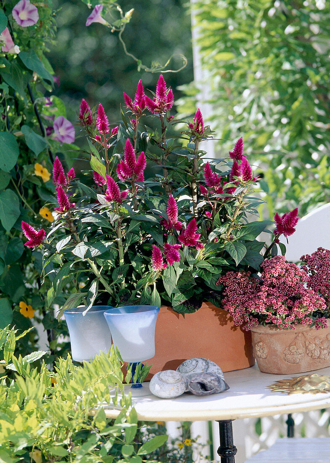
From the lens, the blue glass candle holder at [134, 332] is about 1.22 meters away.
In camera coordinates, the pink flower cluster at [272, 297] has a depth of 1.27 meters.
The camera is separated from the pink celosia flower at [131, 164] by 1.23 meters.
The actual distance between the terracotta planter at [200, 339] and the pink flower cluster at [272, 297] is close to 0.17 meters.
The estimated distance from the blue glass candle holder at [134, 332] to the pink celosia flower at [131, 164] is 0.29 meters.
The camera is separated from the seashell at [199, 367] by 1.25 meters.
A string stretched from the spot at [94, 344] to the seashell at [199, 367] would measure 0.20 meters.
